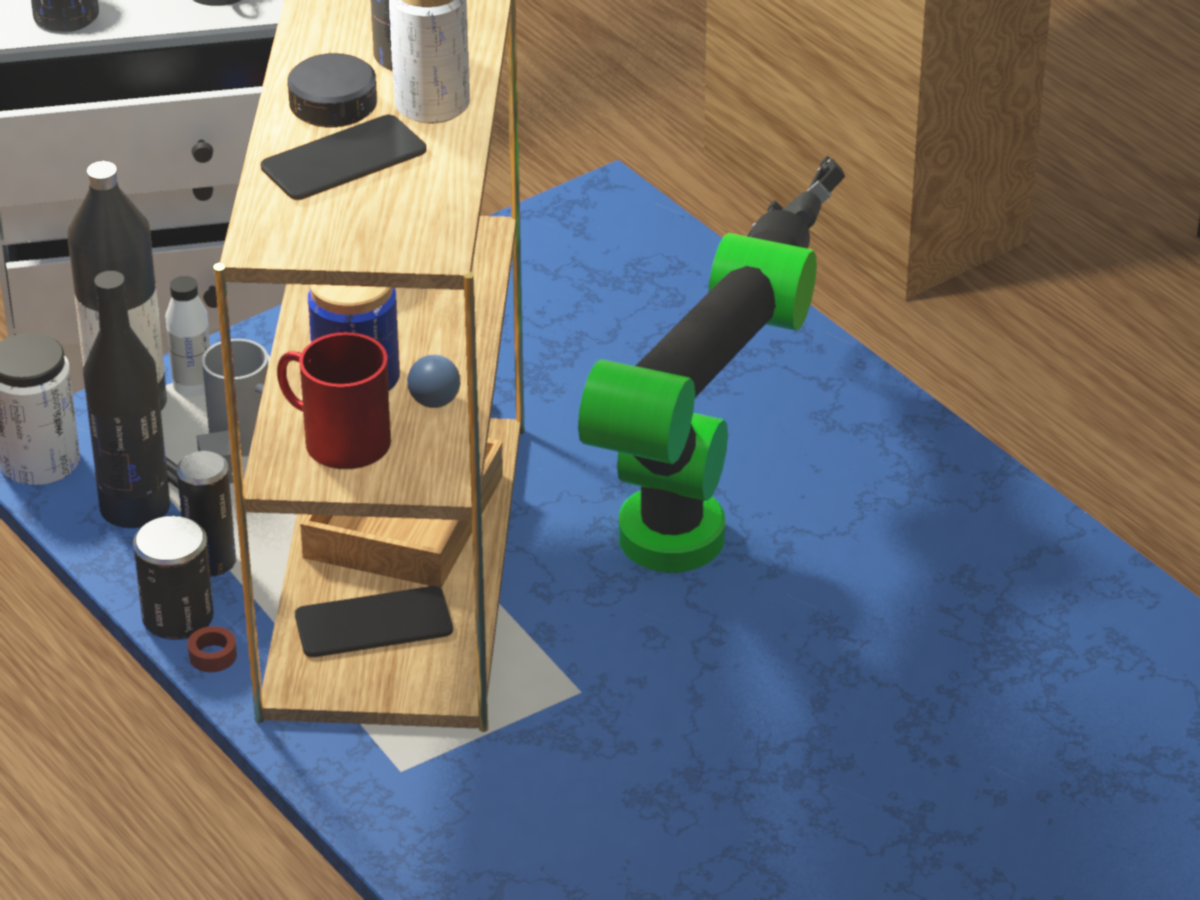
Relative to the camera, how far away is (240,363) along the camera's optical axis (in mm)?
3836

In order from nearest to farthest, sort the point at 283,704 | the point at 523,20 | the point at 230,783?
the point at 283,704 < the point at 230,783 < the point at 523,20

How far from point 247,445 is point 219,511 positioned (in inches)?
8.34

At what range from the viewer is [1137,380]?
16.882 feet

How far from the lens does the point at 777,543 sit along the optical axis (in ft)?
12.198

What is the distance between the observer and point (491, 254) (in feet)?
11.910

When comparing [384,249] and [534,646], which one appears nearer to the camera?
[384,249]

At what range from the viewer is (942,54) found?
5.044 meters

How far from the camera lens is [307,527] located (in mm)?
3645

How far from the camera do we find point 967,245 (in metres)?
5.316

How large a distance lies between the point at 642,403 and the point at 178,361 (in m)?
0.687

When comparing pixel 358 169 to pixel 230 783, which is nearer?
pixel 358 169

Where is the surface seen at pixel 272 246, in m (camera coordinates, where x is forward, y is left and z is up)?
(3.180, 0.296, 0.184)

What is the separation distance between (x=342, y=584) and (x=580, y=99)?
2210 mm

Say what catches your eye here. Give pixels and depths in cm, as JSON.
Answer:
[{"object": "phone", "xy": [373, 621], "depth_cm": 358.6}, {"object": "ball", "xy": [433, 381], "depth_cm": 339.8}]

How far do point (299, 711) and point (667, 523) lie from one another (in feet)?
1.459

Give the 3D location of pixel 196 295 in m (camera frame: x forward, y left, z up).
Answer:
(3.847, 0.442, 0.169)

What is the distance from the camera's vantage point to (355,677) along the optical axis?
11.594ft
